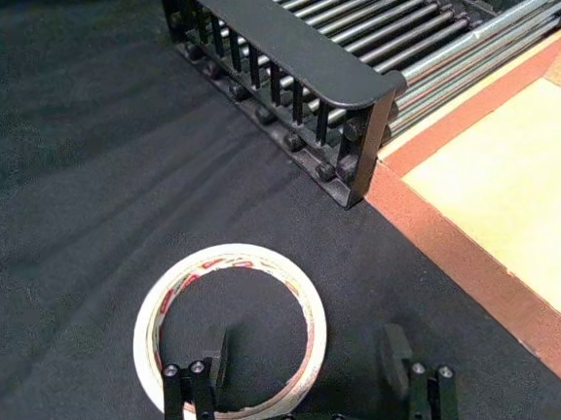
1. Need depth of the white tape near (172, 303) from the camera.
7.8 in
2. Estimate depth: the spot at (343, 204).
9.0 in
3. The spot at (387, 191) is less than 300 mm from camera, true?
yes
